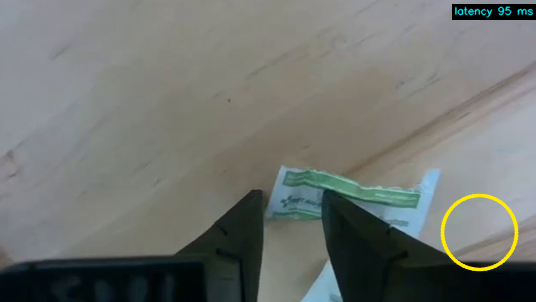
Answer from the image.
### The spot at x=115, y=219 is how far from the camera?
11.3 cm

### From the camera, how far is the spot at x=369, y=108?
9.8 cm

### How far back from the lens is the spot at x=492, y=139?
9.9 cm

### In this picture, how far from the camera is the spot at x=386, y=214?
10.8 cm

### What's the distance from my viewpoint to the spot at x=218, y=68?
9.5 cm

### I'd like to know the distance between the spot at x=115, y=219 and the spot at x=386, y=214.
10.8 cm

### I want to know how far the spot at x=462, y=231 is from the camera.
10.9 cm

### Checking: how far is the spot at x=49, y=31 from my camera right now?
9.4 cm

